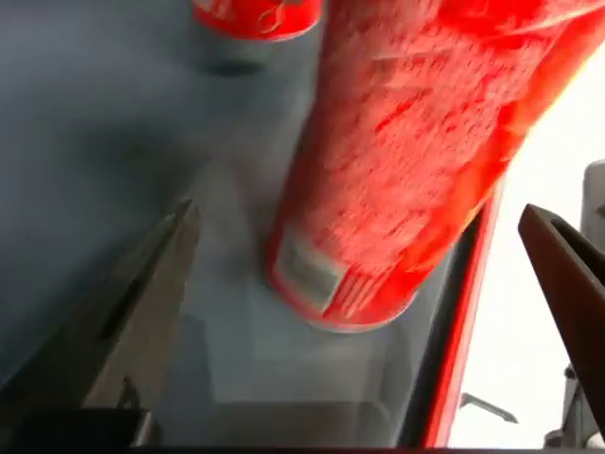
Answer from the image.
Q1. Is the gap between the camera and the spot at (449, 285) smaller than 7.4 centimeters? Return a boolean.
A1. False

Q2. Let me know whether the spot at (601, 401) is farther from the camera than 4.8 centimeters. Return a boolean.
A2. True

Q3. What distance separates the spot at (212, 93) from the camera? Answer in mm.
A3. 240

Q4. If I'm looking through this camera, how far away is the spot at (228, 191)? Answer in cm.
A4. 20.0

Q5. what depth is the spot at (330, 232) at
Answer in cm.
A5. 11.9

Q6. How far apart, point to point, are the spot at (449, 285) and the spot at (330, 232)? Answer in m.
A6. 0.087

